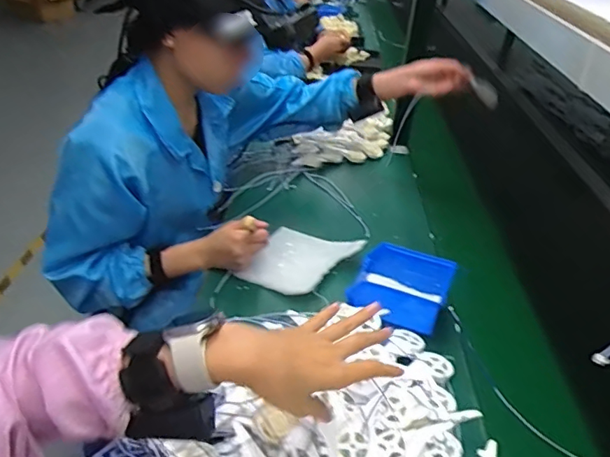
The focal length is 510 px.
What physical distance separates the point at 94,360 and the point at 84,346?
0.013 meters

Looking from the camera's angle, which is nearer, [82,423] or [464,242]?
[82,423]

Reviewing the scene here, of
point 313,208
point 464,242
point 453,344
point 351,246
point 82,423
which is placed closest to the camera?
point 82,423

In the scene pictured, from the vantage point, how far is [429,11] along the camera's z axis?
43.97 inches

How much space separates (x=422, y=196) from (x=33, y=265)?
4.985 ft

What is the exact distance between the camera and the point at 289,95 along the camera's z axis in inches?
40.56

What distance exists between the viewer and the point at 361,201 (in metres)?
1.139

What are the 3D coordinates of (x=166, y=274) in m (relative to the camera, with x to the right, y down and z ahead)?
(-0.222, 0.074, 0.826)

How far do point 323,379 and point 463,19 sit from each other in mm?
1080

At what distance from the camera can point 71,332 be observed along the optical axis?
15.41 inches

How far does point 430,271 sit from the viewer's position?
30.86 inches

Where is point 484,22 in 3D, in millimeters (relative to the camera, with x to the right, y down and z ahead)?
(454, -522, 1301)

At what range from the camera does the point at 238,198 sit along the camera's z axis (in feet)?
3.311

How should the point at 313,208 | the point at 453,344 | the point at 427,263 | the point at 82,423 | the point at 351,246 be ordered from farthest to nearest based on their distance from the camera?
the point at 313,208 > the point at 351,246 > the point at 427,263 > the point at 453,344 > the point at 82,423

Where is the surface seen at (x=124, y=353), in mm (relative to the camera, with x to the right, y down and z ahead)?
(-139, 96, 394)

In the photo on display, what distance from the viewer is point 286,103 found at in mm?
1029

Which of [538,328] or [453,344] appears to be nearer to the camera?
[453,344]

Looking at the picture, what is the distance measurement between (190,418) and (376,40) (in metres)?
2.143

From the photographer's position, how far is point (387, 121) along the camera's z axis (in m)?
1.353

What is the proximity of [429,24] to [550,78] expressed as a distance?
0.613m

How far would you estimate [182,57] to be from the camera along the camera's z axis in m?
0.742

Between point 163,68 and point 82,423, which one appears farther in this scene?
point 163,68

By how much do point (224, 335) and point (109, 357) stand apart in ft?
0.288
